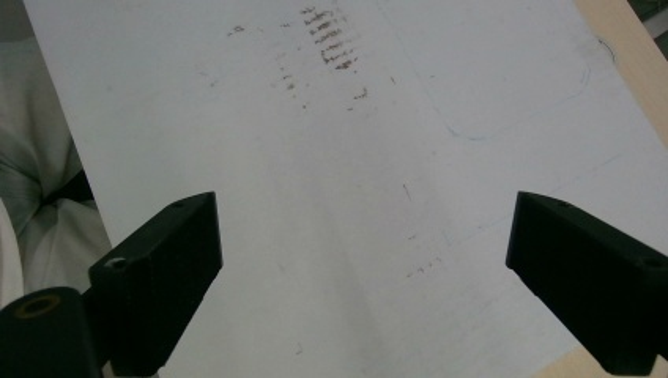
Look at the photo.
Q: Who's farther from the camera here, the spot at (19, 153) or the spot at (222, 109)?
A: The spot at (19, 153).
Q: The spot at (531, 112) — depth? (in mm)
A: 330 mm.
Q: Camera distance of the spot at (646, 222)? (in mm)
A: 319 mm.
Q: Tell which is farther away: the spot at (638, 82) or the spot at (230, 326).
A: The spot at (638, 82).
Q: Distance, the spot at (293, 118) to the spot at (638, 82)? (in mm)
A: 358 mm.
